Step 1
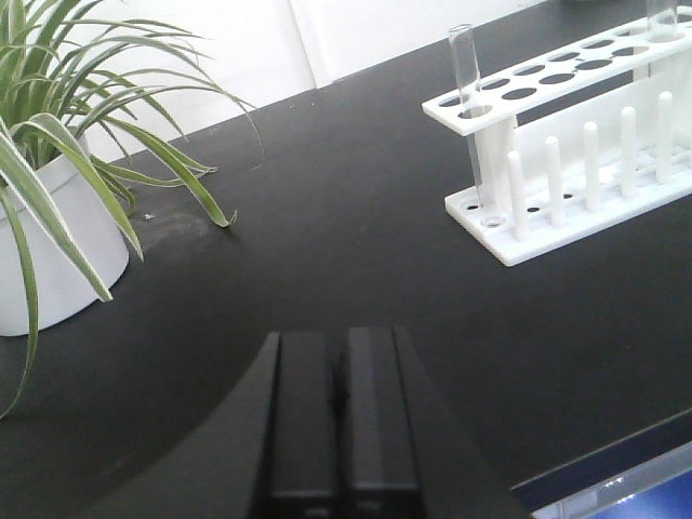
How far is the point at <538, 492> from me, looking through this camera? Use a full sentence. From the viewpoint of this photo, the point at <538, 492> is 0.244 m away.
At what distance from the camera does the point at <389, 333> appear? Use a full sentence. Seen from the camera, the point at <389, 333> lies at a depth of 0.110 m.
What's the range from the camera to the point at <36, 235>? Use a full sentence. The point at <36, 235> appears at a camera distance of 0.435 m.
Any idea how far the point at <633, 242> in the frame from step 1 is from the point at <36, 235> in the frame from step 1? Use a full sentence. The real-world distance between the point at <633, 242> in the frame from step 1 and the point at <36, 235> in the frame from step 1 is approximately 0.445 m.
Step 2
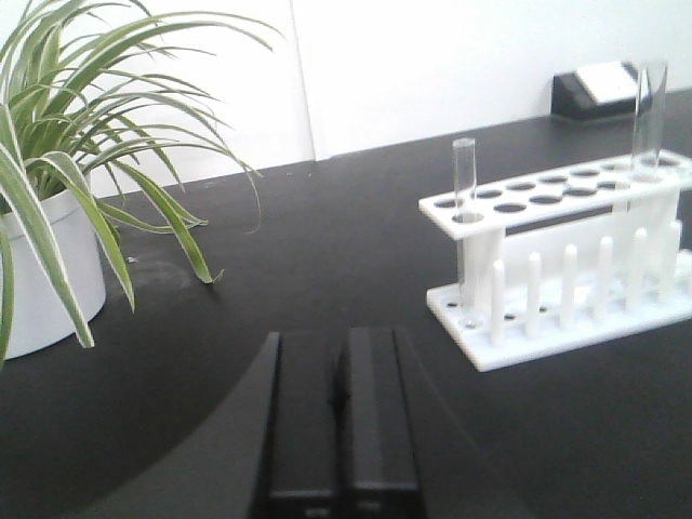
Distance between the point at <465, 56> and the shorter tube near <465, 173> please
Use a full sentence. The Euclidean distance from the point at <465, 56> to the shorter tube near <465, 173> measures 0.612 m.
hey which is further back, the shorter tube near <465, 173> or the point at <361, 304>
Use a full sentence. Between the shorter tube near <465, 173> and the point at <361, 304>, the greater distance from the camera belongs to the point at <361, 304>.
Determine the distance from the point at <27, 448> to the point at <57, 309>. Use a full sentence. distance from the point at <27, 448> to the point at <57, 309> is roughly 0.137 m
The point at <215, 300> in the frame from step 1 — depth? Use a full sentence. The camera sees the point at <215, 300> in the frame from step 1 at a depth of 0.437 m.
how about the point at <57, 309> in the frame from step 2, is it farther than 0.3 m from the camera yes
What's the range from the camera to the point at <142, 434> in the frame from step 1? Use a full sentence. Seen from the camera, the point at <142, 434> in the frame from step 1 lies at a depth of 0.334 m.
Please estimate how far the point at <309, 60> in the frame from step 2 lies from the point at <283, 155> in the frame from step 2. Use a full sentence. Taking depth into account, the point at <309, 60> in the frame from step 2 and the point at <283, 155> in the frame from step 2 are 0.159 m apart.
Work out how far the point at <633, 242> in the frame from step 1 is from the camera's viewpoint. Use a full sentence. Seen from the camera, the point at <633, 242> in the frame from step 1 lies at a depth of 0.352 m.
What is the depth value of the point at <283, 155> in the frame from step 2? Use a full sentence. The z-distance from the camera to the point at <283, 155> in the frame from step 2 is 0.907 m.
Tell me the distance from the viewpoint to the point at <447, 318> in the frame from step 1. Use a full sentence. The point at <447, 318> in the frame from step 1 lies at roughly 0.342 m from the camera.
